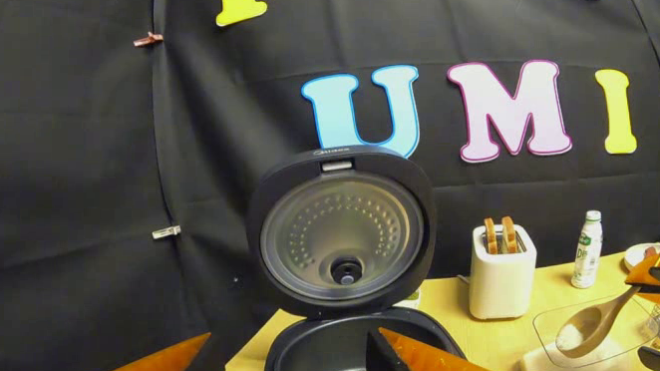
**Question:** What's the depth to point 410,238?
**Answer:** 40.2cm

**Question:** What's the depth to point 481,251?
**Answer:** 58.5cm

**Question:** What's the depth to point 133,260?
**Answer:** 76.3cm

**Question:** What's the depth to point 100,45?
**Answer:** 68.5cm

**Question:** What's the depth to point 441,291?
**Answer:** 73.5cm

